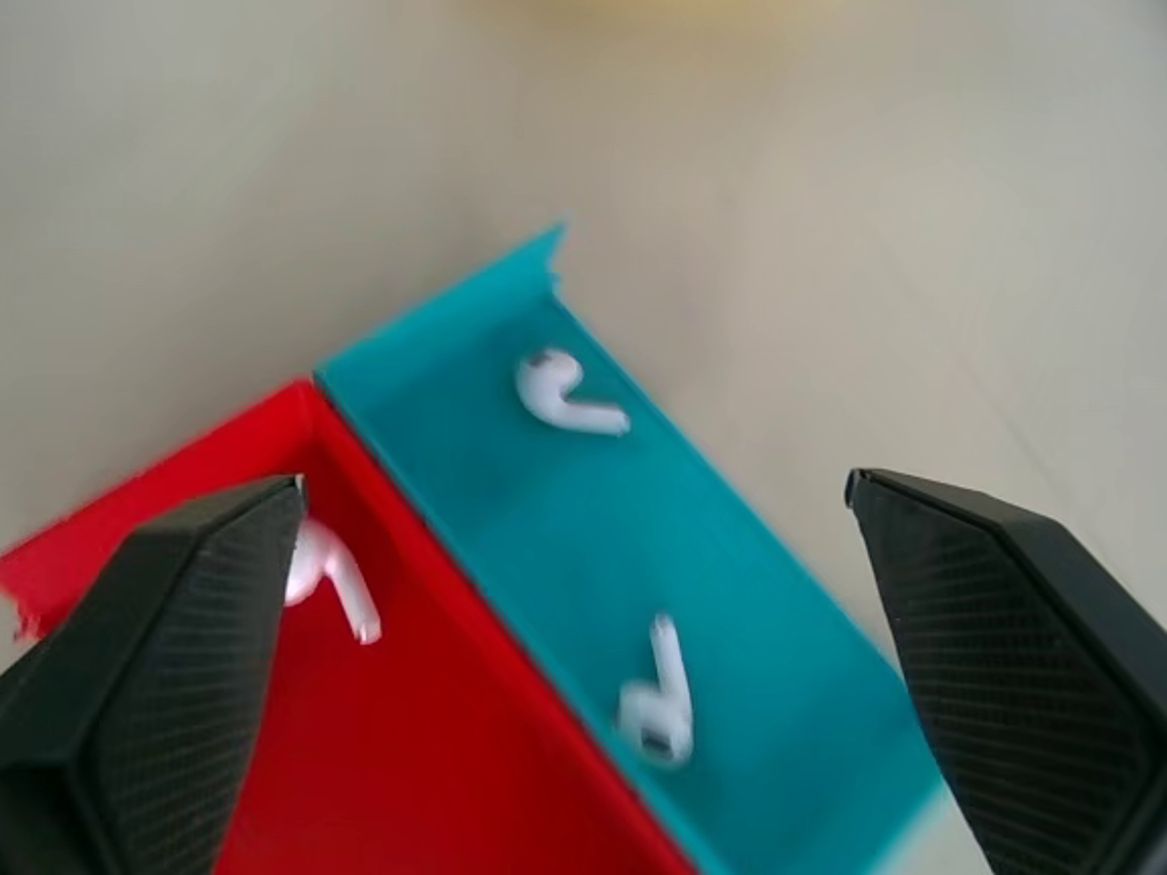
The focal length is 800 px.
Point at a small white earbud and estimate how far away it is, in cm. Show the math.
Location: (549, 374)
Edge pixels: (528, 358), (597, 434)
Span in pixels = √((597 − 528)² + (434 − 358)²) = 103 px
Physical span ≈ 2.7 cm
Distance from the camera = focal length × physical span / span in pixels = 800 × 2.7 / 103 = 21.0 cm
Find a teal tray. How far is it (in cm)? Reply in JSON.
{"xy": [585, 534], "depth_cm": 20.4}
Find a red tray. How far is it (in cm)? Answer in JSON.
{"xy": [508, 797], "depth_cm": 17.7}
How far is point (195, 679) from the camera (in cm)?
7.0
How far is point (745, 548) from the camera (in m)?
0.21
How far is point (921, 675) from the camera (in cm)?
8.5
